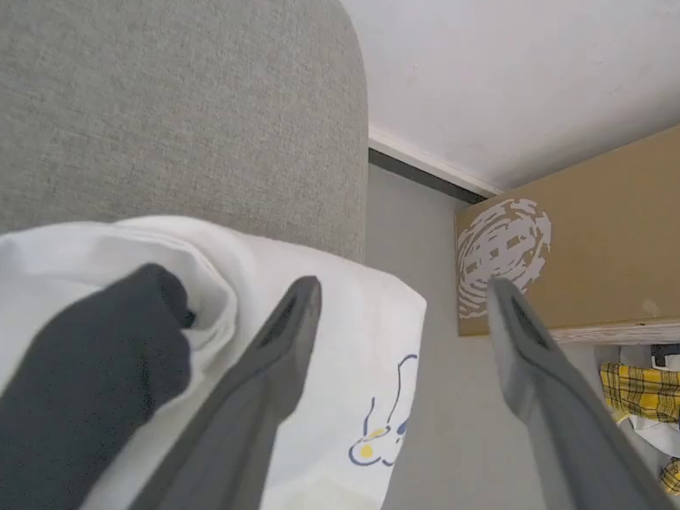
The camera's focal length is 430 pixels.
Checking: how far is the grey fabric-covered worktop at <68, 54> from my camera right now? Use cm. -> 18.4 centimetres
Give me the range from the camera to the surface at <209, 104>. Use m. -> 0.217 metres
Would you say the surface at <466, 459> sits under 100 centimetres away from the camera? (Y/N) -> Y
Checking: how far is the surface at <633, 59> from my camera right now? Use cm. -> 44.1 centimetres
